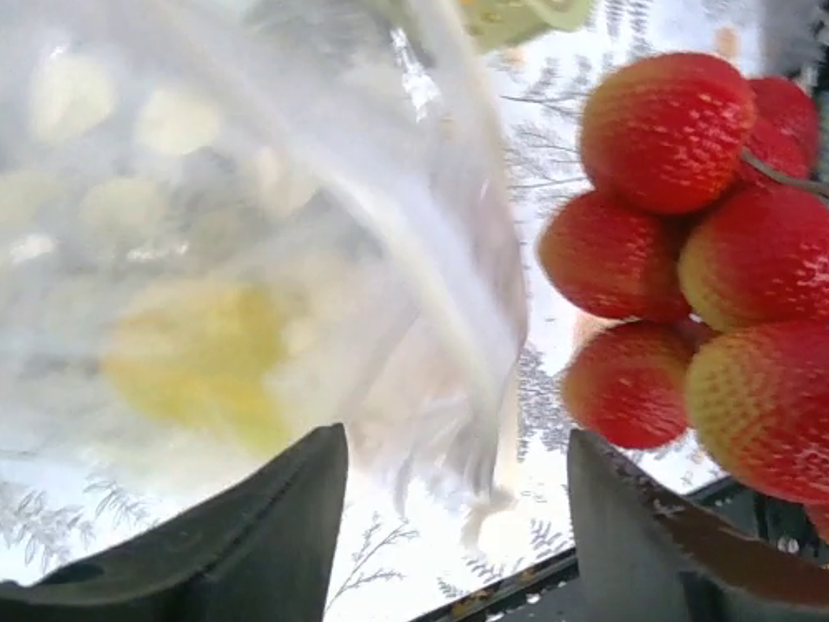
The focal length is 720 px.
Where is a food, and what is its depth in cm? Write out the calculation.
Pixel: (669, 111)
Endpoints: (636, 202), (692, 53)
Apparent size = √((692 − 636)² + (202 − 53)²) = 159 px
Physical size ≈ 3.5 cm
Depth = focal length × physical size ÷ apparent size = 720 × 3.5 ÷ 159 = 15.8 cm
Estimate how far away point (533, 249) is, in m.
0.380
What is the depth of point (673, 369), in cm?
18.2
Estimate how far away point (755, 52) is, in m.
0.486
